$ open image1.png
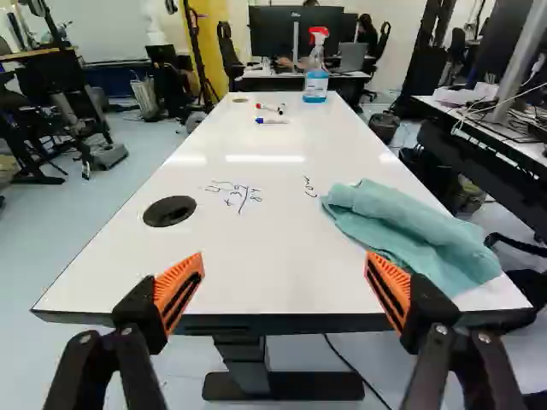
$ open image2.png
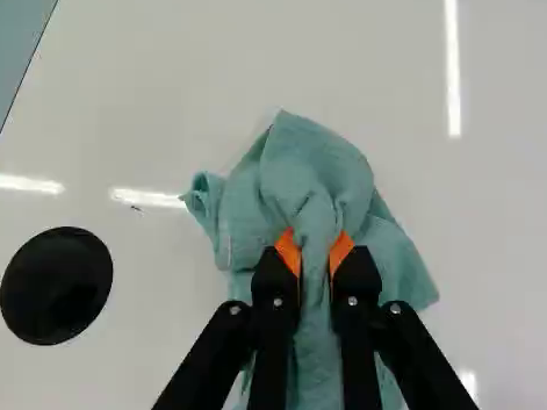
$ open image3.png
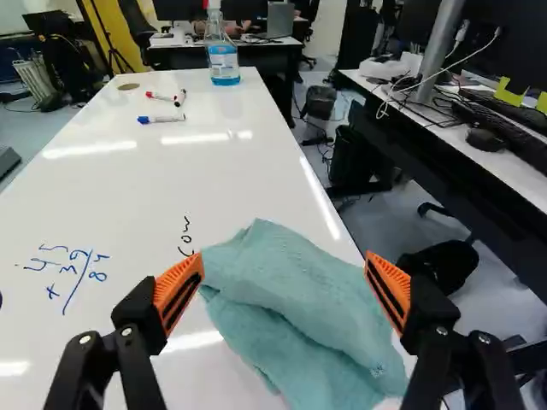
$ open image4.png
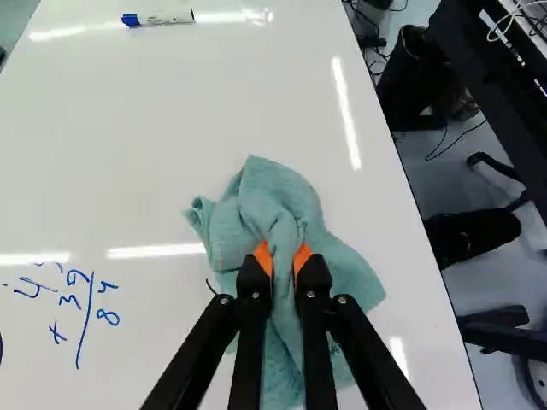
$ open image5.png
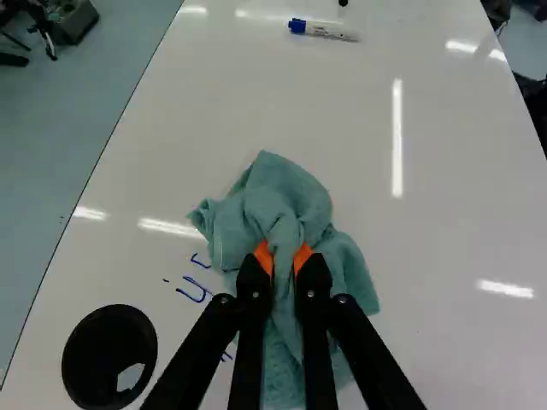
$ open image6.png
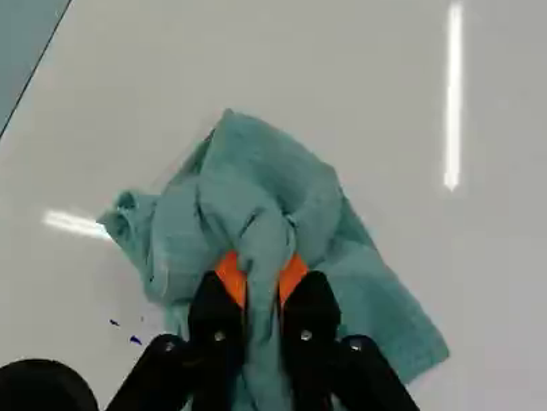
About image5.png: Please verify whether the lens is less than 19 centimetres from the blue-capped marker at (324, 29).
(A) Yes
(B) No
(B) No
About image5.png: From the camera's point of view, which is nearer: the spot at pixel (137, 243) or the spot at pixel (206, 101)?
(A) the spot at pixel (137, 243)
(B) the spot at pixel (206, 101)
(A) the spot at pixel (137, 243)
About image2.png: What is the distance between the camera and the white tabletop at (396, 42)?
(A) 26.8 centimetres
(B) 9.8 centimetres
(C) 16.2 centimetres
(A) 26.8 centimetres
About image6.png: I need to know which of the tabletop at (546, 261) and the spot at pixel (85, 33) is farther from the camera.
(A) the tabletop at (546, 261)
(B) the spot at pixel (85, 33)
(B) the spot at pixel (85, 33)
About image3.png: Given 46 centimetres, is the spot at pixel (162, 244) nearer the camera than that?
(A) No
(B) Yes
(B) Yes
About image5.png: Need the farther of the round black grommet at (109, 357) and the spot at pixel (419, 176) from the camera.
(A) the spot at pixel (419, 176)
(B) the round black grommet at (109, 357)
(A) the spot at pixel (419, 176)
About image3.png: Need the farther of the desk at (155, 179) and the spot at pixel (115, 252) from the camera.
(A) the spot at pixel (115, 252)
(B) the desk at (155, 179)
(B) the desk at (155, 179)
